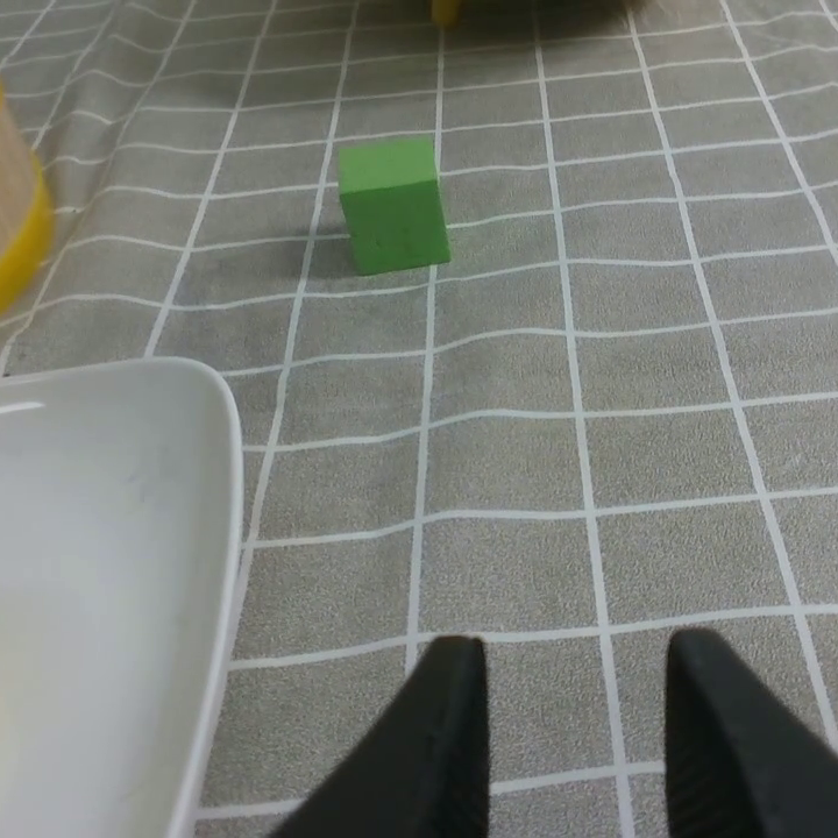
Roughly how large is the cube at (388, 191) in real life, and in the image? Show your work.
Physical size: about 4.7 cm
Edge pixels: (381, 142), (401, 269)
Size in the image = sqrt((401 - 381)^2 + (269 - 142)^2) = 129 px
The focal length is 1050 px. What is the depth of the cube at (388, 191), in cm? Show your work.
Distance from the camera = focal length * physical size / size in the image = 1050 * 4.7 / 129 = 38.3 cm
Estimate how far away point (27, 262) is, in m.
0.410
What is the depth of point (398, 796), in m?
0.081
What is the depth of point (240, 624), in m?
0.277
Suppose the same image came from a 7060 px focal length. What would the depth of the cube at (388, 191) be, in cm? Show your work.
Distance from the camera = focal length * physical size / size in the image = 7060 * 4.7 / 129 = 257.2 cm
